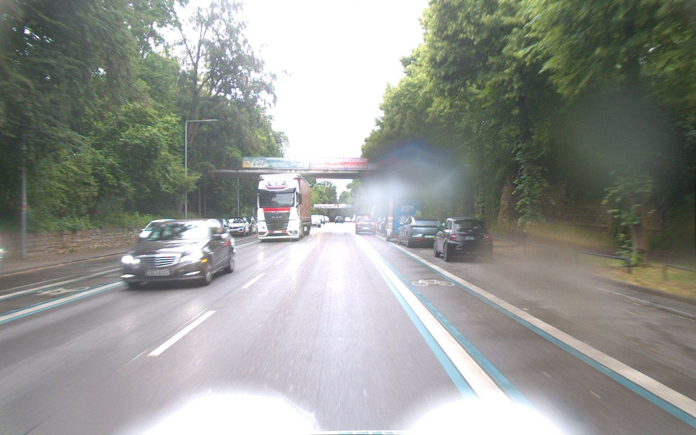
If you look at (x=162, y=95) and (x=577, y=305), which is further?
(x=162, y=95)

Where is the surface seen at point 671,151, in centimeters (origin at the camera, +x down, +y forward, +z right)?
(-211, 2080, 1131)

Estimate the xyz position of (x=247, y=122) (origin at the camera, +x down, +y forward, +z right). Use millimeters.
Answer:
(-6779, 45564, -8266)

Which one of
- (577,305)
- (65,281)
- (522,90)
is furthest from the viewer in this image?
(522,90)

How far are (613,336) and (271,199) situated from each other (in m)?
30.7

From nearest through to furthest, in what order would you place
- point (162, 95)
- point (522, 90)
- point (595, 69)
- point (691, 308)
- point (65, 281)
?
1. point (691, 308)
2. point (595, 69)
3. point (65, 281)
4. point (522, 90)
5. point (162, 95)

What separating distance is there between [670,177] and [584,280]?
42.9 ft

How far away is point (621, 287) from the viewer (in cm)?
1234

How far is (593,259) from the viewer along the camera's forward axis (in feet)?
56.4

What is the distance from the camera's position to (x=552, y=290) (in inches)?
494

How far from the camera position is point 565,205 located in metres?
32.4

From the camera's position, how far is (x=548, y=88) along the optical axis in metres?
21.0

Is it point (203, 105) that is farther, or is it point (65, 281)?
point (203, 105)

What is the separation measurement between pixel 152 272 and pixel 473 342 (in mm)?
8332

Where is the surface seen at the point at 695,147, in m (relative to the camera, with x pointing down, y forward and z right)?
(-2.00, 18.47, 10.80)

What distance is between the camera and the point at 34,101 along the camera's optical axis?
1685cm

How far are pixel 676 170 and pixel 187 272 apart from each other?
66.1ft

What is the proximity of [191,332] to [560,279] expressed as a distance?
33.7ft

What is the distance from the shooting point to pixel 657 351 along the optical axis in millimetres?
6903

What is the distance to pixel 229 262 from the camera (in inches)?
620

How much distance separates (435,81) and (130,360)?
1752cm

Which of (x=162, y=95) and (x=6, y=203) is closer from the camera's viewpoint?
(x=6, y=203)

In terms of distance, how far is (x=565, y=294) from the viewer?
39.3ft
